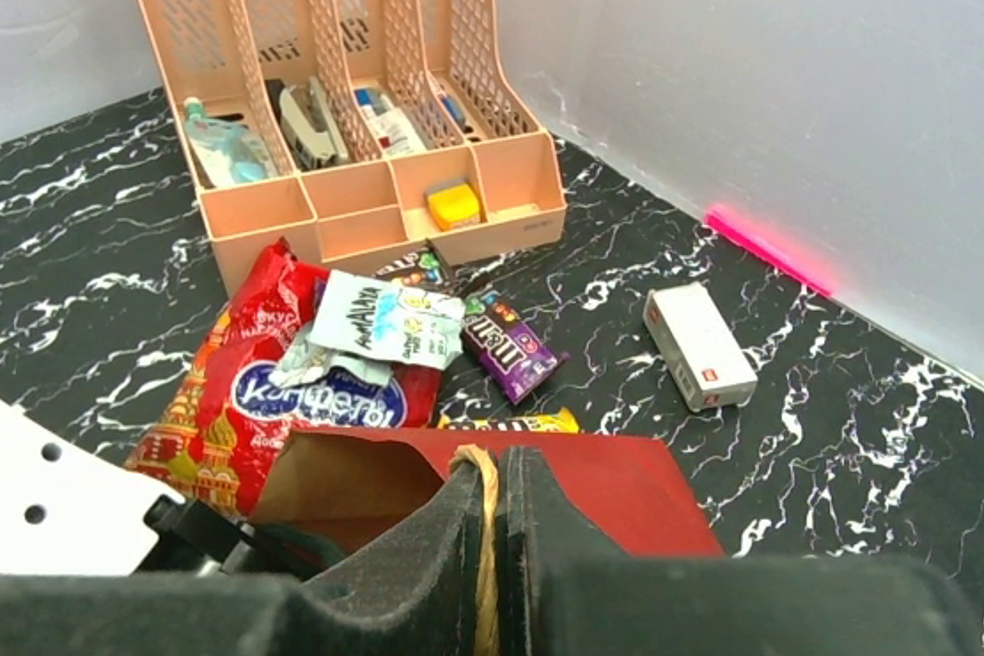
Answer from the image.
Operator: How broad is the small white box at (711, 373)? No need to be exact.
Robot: I'd say 6 cm.
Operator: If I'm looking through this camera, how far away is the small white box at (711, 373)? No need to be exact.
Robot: 58 cm.
